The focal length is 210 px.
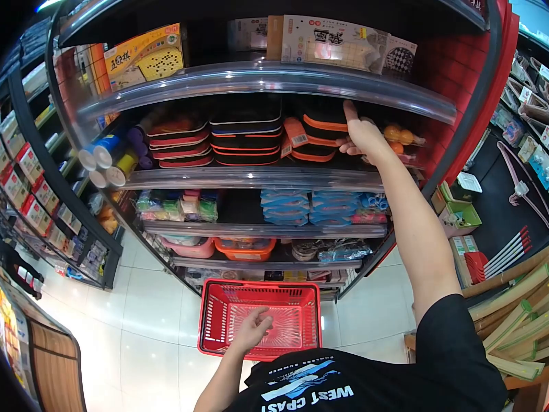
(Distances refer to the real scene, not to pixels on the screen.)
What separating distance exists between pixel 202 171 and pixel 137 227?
440 mm

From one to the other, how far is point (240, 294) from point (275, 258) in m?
0.240

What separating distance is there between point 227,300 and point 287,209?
58.7cm

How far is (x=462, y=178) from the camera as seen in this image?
1.337 meters

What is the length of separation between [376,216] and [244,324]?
546 mm

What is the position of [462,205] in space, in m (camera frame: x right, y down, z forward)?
(1.763, -0.014, 1.410)

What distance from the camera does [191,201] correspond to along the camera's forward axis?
63.1 centimetres

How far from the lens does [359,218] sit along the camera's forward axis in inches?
26.25

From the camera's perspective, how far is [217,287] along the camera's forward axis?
81.4 cm

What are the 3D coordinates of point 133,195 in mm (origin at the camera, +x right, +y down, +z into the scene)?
(-524, -41, 651)

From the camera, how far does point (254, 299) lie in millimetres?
915

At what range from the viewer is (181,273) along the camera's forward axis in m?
1.035

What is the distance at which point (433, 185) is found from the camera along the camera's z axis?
433mm

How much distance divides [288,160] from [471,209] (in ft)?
6.606

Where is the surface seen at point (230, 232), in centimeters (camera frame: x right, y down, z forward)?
(-16.1, 9.4, 74.9)

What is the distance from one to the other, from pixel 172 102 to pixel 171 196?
1.001 ft

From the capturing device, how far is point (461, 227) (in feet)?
4.047

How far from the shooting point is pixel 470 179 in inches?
52.14
